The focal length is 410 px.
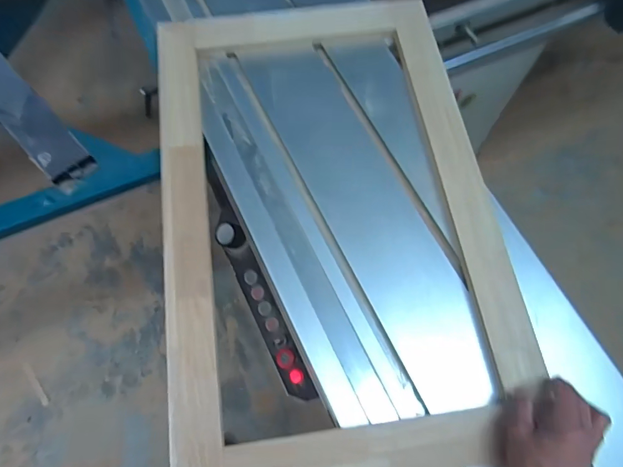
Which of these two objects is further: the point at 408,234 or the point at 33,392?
the point at 33,392

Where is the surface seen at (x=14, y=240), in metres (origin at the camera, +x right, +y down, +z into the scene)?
(-1.030, 0.027, 1.420)

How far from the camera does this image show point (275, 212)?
0.67 meters

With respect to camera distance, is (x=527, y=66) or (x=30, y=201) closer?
(x=30, y=201)

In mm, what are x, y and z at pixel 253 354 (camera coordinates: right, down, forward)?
(-199, 413, 1384)

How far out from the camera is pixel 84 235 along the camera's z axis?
1.52 m

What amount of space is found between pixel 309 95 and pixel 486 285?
0.46 m

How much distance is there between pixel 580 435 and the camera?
454 millimetres

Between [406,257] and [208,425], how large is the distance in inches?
14.90

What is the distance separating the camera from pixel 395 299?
648 millimetres

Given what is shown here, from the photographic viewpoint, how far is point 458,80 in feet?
3.98

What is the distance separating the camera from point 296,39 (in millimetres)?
827

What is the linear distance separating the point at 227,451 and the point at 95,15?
70.23 inches

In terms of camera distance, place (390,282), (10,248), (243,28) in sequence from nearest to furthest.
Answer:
1. (390,282)
2. (243,28)
3. (10,248)

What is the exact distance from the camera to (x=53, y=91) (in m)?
1.70

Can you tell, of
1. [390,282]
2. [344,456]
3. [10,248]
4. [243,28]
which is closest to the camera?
[344,456]

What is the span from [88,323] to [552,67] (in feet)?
7.88

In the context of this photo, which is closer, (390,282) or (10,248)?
(390,282)

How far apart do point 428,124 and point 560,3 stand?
58.0 cm

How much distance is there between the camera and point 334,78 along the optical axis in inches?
31.43

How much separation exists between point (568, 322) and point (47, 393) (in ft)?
4.94

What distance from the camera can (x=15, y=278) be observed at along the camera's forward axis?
1.42m

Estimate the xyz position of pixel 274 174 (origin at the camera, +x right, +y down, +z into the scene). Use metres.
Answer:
(-0.063, -0.098, 0.701)
